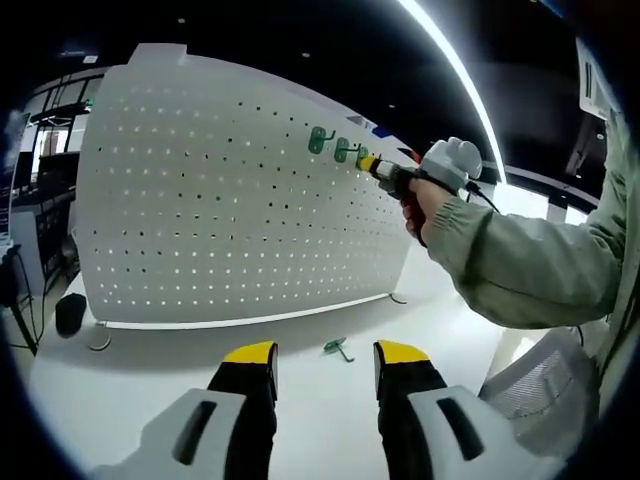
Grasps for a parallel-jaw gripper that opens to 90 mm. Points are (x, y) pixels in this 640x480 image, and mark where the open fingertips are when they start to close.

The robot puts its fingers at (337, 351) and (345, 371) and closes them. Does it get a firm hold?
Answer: No

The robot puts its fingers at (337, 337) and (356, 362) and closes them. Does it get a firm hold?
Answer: Yes

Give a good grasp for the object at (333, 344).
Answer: [[328, 337], [353, 351]]

